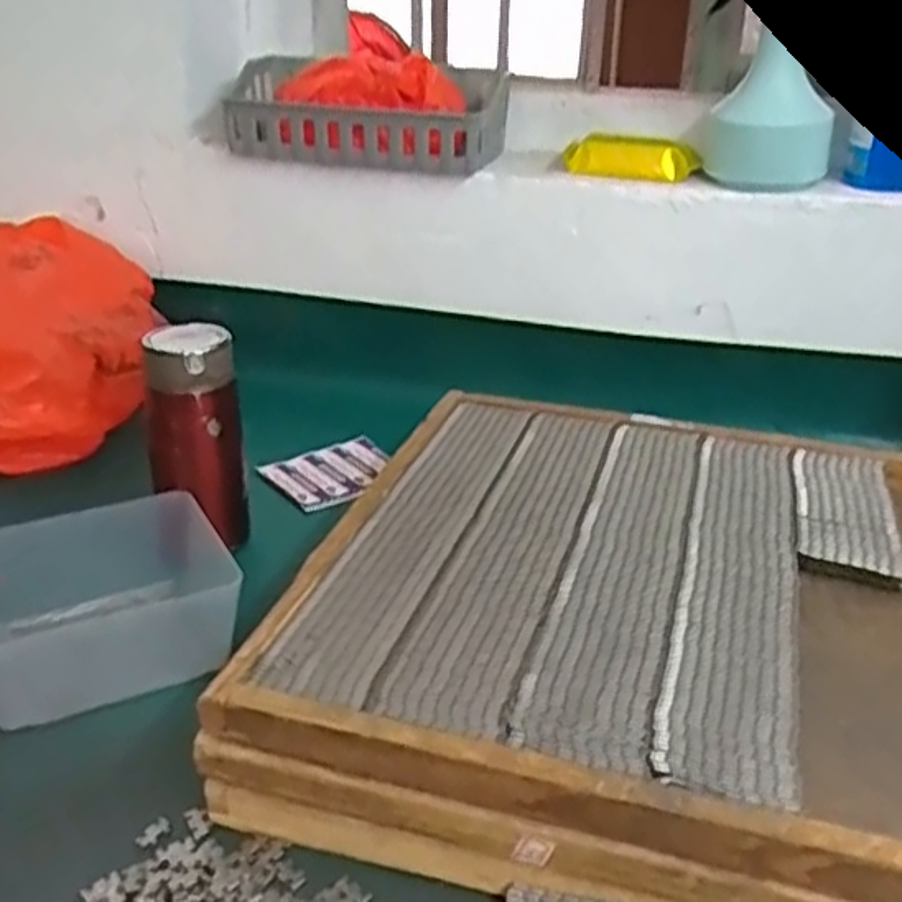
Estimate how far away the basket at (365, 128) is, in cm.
89.1
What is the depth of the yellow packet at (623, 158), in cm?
85.6
